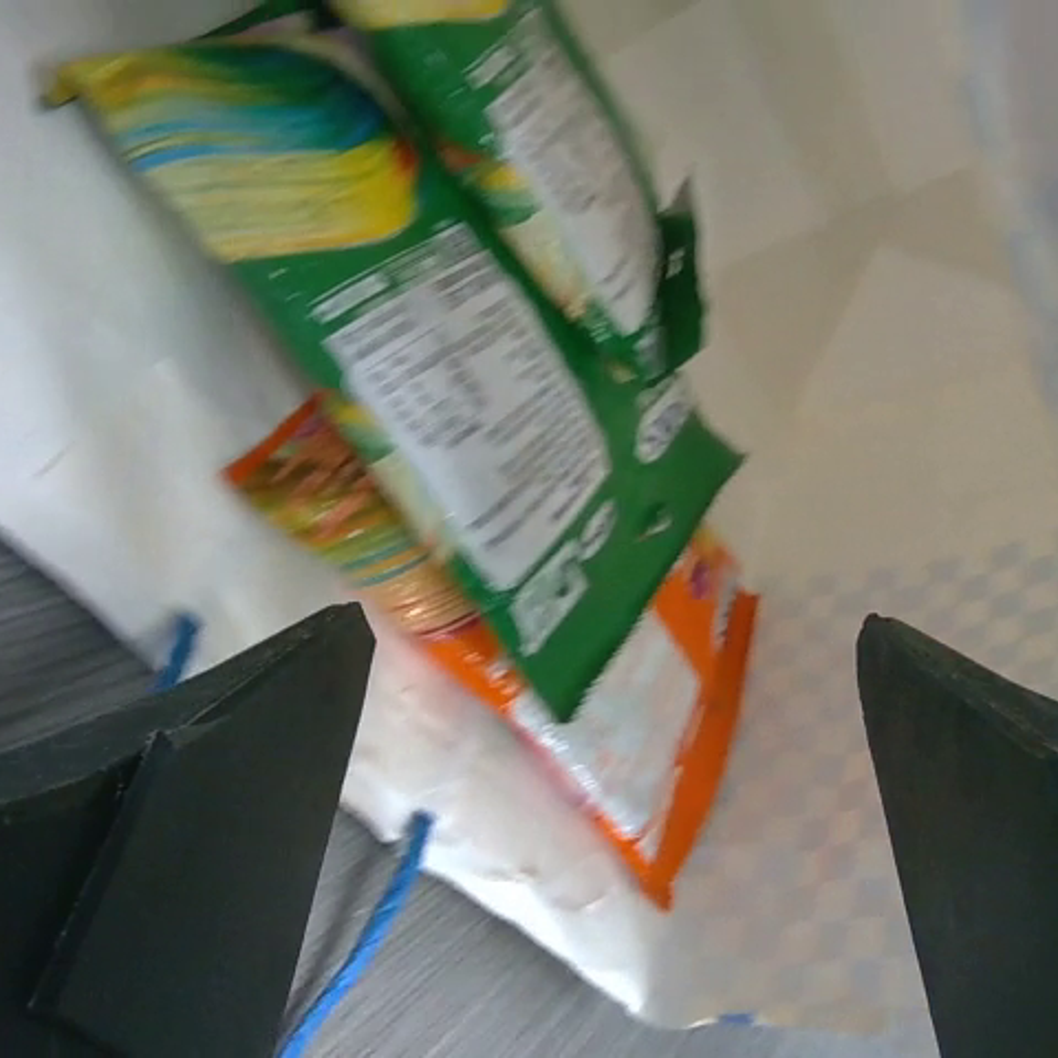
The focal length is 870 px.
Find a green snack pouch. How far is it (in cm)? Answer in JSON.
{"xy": [556, 479], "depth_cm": 21.4}
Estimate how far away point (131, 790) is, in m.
0.08
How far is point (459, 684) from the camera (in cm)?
20.3
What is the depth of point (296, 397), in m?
0.20
